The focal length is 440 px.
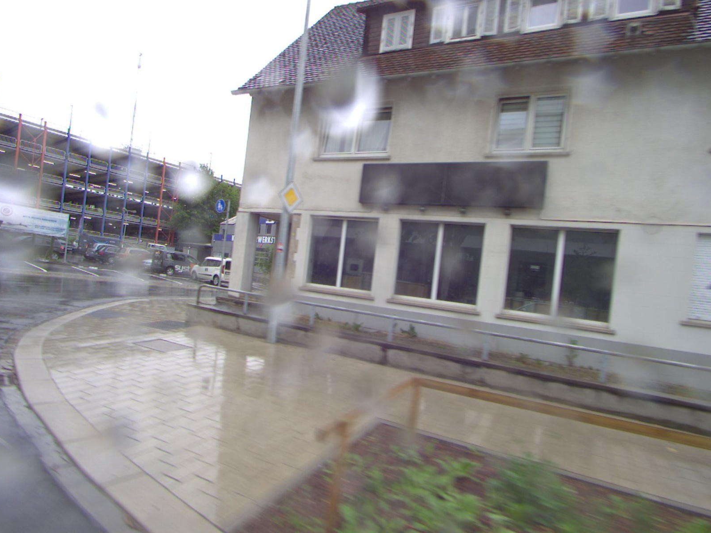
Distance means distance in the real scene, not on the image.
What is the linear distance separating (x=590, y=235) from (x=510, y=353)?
2.98m

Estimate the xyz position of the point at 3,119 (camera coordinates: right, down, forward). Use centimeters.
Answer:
(-4075, -1635, 4963)

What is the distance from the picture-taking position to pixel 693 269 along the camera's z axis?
8790 mm

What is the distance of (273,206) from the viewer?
13.1 meters

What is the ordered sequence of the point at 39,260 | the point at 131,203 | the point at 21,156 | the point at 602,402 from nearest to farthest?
the point at 602,402 < the point at 39,260 < the point at 21,156 < the point at 131,203

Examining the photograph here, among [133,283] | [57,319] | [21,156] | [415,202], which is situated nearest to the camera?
[57,319]

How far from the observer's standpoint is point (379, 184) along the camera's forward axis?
454 inches

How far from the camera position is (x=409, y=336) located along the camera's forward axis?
35.9 ft

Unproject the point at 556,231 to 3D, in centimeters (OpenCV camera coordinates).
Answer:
(446, -74, 998)

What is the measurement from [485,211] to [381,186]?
272 cm

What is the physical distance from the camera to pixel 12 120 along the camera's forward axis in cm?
5047

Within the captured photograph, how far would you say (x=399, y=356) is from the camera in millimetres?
6896

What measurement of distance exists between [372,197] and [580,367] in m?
6.13

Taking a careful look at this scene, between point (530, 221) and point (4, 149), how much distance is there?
61184 millimetres

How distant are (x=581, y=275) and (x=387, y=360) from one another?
5.34 m

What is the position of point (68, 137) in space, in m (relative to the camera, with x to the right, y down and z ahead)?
(-36.63, -15.77, 54.86)

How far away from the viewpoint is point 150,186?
65.5 meters

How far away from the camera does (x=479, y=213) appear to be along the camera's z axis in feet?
34.6

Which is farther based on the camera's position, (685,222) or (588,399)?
(685,222)

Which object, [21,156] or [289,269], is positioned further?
[21,156]

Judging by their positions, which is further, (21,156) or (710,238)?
(21,156)

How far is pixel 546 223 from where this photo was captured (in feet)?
32.6

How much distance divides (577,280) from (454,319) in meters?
2.75
